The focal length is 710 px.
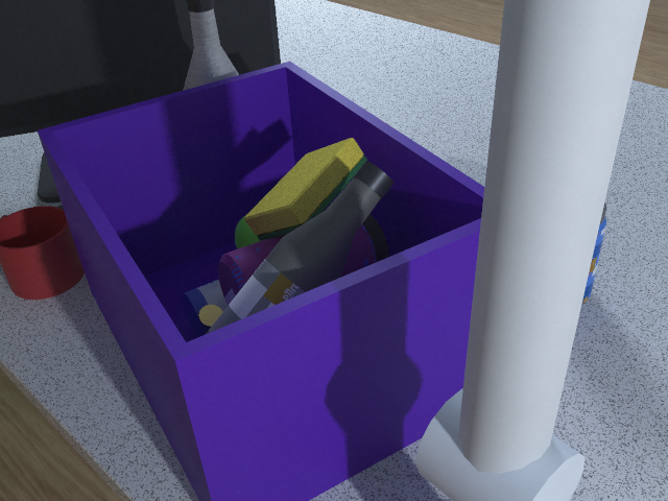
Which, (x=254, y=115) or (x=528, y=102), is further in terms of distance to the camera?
(x=254, y=115)

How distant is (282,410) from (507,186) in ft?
0.99

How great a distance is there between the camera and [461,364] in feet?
2.11

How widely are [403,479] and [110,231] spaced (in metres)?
0.34

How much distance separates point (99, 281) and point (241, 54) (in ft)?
1.59

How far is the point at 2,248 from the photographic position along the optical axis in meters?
0.82

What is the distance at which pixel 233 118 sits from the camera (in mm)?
841

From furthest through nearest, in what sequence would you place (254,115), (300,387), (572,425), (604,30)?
(254,115)
(572,425)
(300,387)
(604,30)

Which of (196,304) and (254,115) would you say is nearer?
(196,304)

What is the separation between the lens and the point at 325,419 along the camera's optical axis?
1.890 feet

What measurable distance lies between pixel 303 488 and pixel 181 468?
125 mm

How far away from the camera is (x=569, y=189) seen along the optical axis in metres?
0.29

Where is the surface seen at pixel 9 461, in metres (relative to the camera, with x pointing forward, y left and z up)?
(1.588, 0.725, -0.473)

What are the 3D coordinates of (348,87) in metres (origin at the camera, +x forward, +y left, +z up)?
(1.317, -0.026, 0.303)

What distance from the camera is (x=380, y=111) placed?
1.23 metres

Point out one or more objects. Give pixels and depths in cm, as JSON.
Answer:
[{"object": "mug", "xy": [41, 261], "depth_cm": 83.6}, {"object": "sponge", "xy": [306, 189], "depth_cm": 63.6}, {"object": "coin", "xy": [209, 314], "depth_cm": 74.8}]

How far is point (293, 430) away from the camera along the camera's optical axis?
562 mm

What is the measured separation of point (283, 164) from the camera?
0.91 meters
